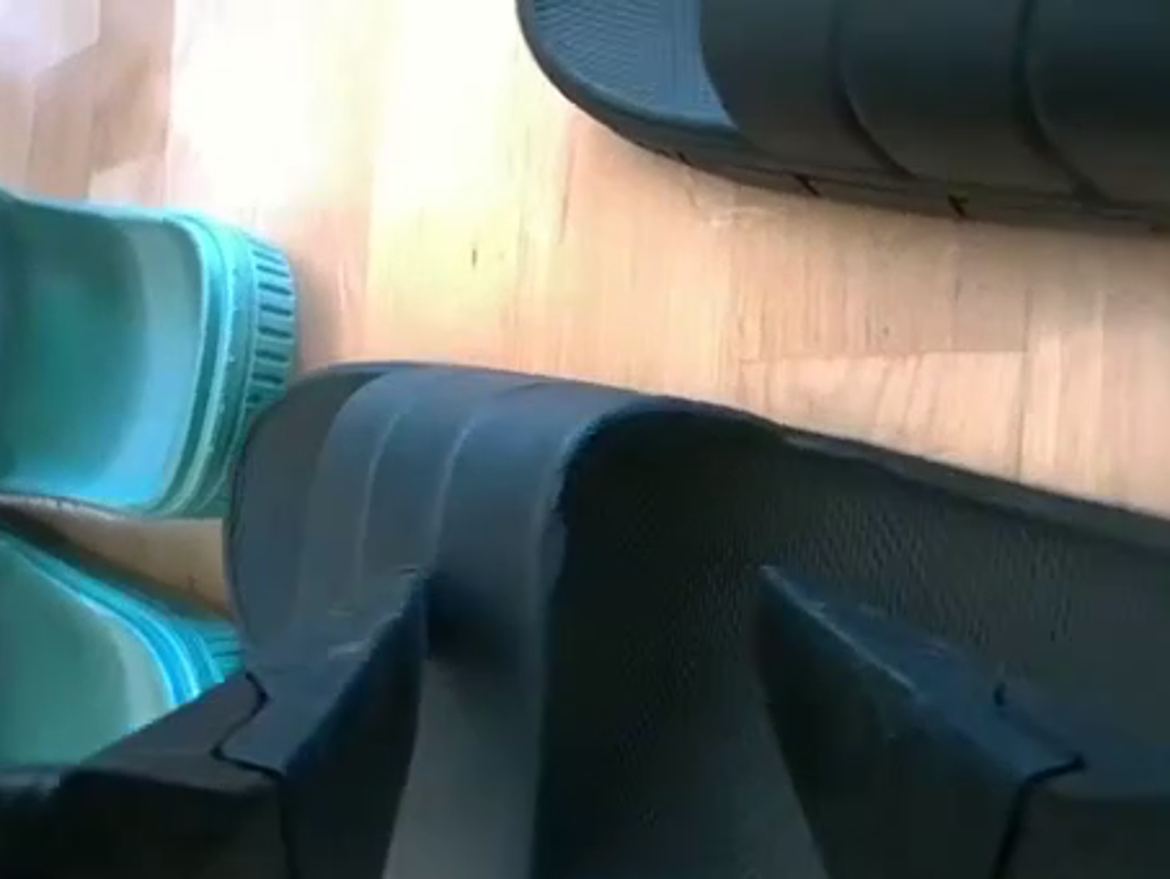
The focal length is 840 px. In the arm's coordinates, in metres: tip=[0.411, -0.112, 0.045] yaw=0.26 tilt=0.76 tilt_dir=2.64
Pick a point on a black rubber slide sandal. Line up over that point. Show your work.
Black rubber slide sandal: at (1047, 112)
Spot straight below the gripper: (578, 618)
Gap right in the image ≈ 0.057 m
Gap up in the image ≈ 0.051 m
Image right, in the arm's axes = (cos(yaw), sin(yaw)) = (cos(0.26), sin(0.26)) = (0.966, 0.257)
Image up, in the arm's axes = (-sin(yaw), cos(yaw)) = (-0.257, 0.966)
Move = gap right * image right + gap up * image up = 0.057 * (0.966, 0.257) + 0.051 * (-0.257, 0.966) = (0.042, 0.064) m
Goal = tip + move = (0.411, -0.112) + (0.042, 0.064) = (0.453, -0.048) m
Distance to move = sqrt(0.042^2 + 0.064^2) = 0.077 m
Already lined up (within 0.02 m)? 0.077 >= 0.02, so no
